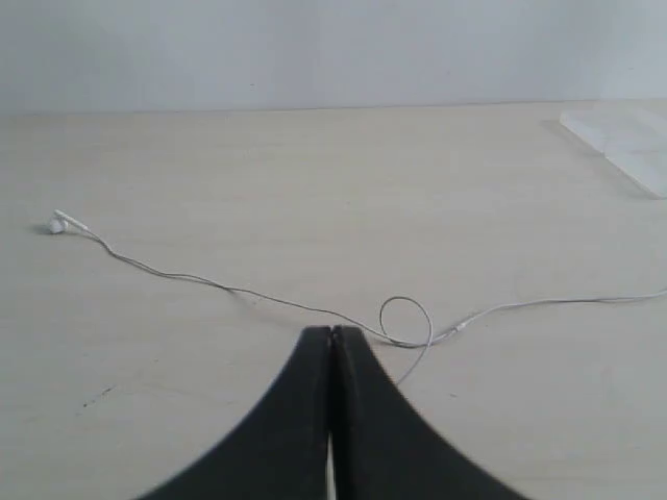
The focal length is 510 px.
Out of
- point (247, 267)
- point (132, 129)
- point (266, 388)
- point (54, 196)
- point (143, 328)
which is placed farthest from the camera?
point (132, 129)

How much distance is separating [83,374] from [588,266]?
38.2cm

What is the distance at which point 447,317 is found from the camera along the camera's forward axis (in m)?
0.372

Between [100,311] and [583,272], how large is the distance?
0.372 metres

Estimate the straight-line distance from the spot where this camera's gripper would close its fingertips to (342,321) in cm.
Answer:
25.1

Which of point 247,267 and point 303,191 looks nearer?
point 247,267

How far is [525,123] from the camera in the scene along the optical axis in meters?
0.642

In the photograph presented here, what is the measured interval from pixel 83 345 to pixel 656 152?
59.6 cm

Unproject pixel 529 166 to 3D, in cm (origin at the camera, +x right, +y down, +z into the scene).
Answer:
(21.3, -6.5, 55.5)

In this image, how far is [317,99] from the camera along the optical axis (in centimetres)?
67.3

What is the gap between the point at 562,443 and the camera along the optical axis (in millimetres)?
293

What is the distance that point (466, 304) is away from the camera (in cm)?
38.2

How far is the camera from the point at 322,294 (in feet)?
1.283

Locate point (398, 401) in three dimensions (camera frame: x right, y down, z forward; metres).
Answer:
(0.011, 0.029, 0.085)

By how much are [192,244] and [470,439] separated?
26.8 centimetres

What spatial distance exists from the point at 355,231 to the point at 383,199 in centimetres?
6.0

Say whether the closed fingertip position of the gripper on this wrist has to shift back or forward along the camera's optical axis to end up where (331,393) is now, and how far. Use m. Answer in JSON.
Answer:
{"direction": "back", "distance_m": 0.024}

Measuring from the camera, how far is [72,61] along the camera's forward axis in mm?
614

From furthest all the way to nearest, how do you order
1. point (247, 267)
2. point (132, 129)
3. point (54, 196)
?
point (132, 129) > point (54, 196) > point (247, 267)

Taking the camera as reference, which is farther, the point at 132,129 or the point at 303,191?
the point at 132,129

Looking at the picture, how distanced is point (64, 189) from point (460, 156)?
0.414 meters

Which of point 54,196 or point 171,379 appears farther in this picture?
point 54,196

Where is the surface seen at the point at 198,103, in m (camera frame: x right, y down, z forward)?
(-0.171, -0.157, 0.660)

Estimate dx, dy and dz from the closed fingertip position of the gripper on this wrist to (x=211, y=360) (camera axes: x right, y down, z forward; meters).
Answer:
(-0.081, 0.057, 0.219)

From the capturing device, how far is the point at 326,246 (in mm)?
439

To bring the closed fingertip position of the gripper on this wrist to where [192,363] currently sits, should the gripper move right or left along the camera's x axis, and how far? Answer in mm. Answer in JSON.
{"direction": "left", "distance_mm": 93}

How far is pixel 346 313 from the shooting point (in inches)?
14.75
